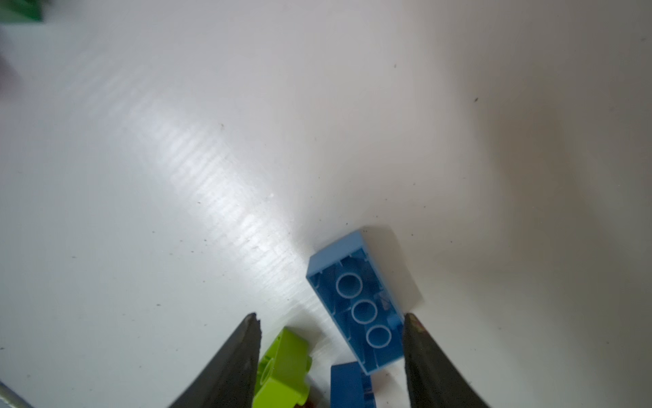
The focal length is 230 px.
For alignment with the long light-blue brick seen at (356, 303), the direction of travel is right.
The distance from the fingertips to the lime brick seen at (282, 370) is 5 cm.
